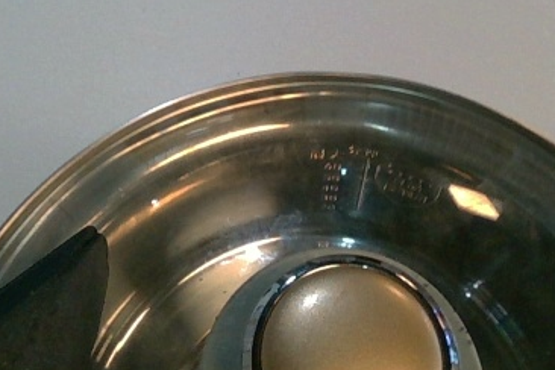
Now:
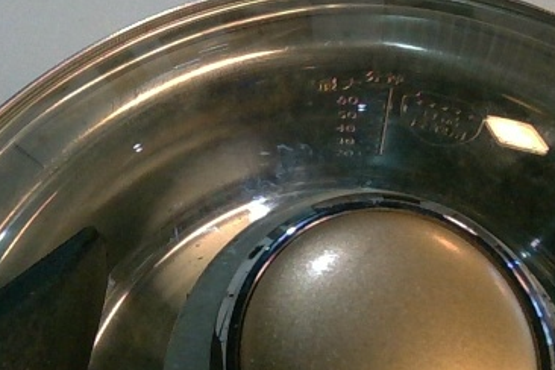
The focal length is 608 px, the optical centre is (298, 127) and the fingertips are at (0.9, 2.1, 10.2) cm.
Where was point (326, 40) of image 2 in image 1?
[318, 120]
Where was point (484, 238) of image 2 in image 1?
[421, 291]
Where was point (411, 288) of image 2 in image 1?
[368, 318]
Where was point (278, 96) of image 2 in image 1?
[276, 161]
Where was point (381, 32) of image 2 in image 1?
[362, 116]
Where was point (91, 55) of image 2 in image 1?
[126, 128]
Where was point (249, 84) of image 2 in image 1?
[253, 152]
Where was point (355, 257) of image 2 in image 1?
[334, 296]
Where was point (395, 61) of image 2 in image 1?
[373, 139]
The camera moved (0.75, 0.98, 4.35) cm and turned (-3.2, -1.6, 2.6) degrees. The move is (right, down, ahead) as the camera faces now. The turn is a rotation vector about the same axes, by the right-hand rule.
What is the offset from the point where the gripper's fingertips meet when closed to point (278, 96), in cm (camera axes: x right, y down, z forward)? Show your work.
In image 1: (276, 161)
Lens distortion: small
Without the rotation = (276, 161) rotated by (3.2, 1.6, -2.6) degrees = (294, 128)
Parallax in y = 128 - 96 = 32 px
Pixels from centre = 128 - 127 = 1 px
Depth = (focal length * move down - pixels from centre * move ahead) / parallax = (608 * 0.98 - 1 * 4.35) / 32 = (595.84 - 4.35) / 32 = 591.49 / 32 = 18.5 cm
Right of the camera = (x - centre x) * depth / focal length = (278 - 298) * 18.5 / 608 = -0.6 cm
Down from the camera = (y - centre y) * depth / focal length = (96 - 127) * 18.5 / 608 = -0.9 cm
Offset = (right, down, depth) - fingertips = (-0.6, -0.9, 18.5) - (0.9, 2.1, 10.2) = (-1.5, -3.0, 8.3) cm
Would the fingertips close on that exact spot? no
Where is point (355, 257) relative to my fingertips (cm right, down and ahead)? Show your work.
In image 1: (334, 296)
Lens distortion: small
Without the rotation = (334, 296) rotated by (3.2, 1.6, -2.6) degrees = (357, 258)
Parallax in x = 357 - 355 = 2 px, too small to triangulate
Estimated depth ~ 8.6 cm
Right of the camera = (x - centre x) * depth / focal length = (355 - 298) * 8.6 / 608 = 0.8 cm
Down from the camera = (y - centre y) * depth / focal length = (257 - 127) * 8.6 / 608 = 1.8 cm
Offset = (right, down, depth) - fingertips = (0.8, 1.8, 8.6) - (0.9, 2.1, 10.2) = (-0.1, -0.3, -1.6) cm
Would the fingertips close on that exact spot? maybe
